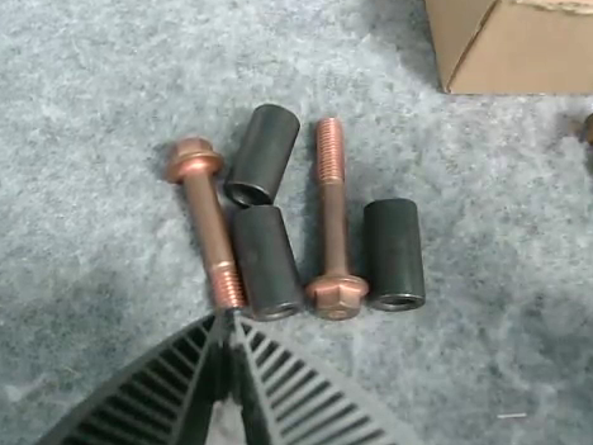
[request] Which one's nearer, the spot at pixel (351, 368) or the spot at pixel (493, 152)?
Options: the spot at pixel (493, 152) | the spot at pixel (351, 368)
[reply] the spot at pixel (351, 368)
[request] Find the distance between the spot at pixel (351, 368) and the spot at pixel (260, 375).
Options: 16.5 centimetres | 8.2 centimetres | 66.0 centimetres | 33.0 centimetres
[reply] 8.2 centimetres
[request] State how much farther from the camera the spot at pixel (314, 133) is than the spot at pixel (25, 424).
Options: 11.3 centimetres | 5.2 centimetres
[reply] 5.2 centimetres
